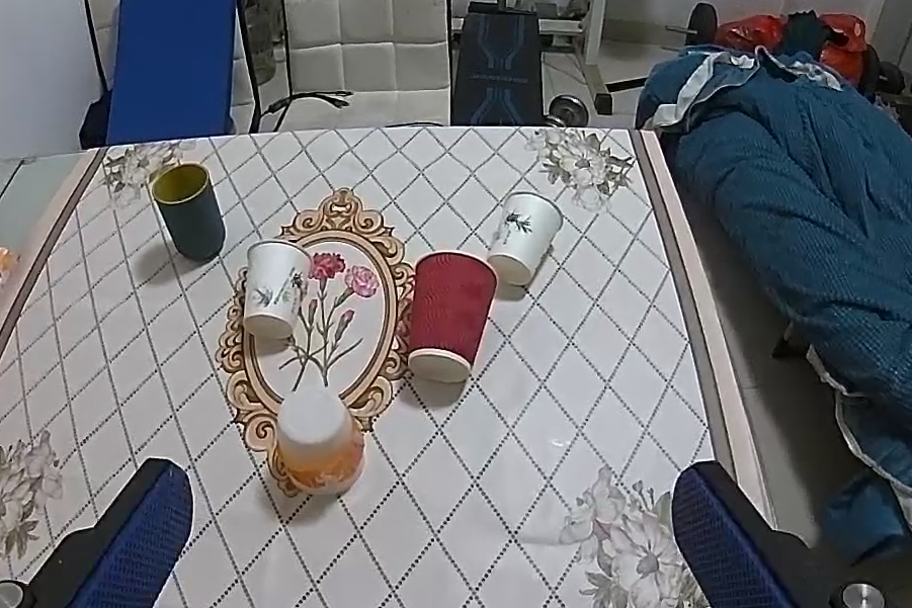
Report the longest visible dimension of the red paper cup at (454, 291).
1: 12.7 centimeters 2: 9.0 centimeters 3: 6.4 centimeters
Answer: 1
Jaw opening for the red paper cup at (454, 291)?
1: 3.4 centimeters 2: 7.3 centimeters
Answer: 2
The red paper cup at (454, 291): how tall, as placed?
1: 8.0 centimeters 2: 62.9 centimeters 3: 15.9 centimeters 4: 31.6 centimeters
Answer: 1
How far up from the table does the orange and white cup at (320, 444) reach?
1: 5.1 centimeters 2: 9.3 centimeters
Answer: 2
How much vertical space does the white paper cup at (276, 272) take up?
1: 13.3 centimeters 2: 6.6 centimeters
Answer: 2
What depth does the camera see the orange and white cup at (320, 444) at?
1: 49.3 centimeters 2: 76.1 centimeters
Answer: 1
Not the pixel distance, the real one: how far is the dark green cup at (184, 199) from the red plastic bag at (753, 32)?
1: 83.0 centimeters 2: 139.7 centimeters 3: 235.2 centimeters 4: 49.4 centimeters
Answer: 3
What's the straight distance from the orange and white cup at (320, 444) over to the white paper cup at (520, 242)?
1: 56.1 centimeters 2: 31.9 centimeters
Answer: 2
